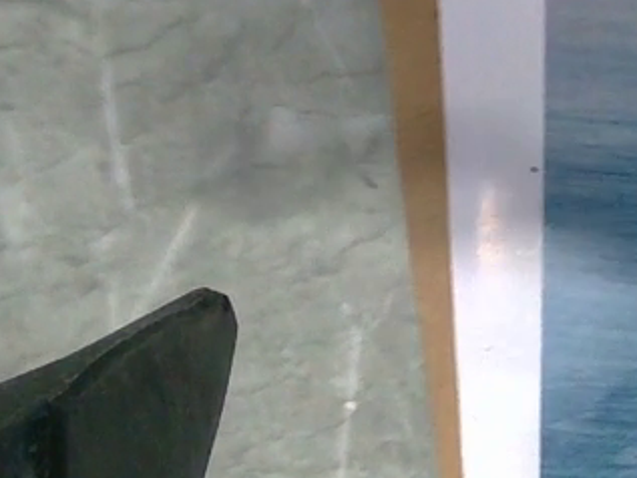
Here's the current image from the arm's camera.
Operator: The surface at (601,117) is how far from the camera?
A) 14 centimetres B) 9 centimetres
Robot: A)
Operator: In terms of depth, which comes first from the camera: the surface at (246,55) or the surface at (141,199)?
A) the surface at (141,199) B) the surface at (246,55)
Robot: B)
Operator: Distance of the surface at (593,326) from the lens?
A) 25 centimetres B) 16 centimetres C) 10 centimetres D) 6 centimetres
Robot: B)
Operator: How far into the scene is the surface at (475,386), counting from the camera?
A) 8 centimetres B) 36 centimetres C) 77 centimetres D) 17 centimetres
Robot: D)
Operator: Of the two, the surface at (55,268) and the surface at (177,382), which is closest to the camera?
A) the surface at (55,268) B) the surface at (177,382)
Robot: B)
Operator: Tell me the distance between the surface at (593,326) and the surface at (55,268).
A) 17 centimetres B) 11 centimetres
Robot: B)
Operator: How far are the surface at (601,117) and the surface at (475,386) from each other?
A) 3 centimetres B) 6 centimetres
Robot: B)
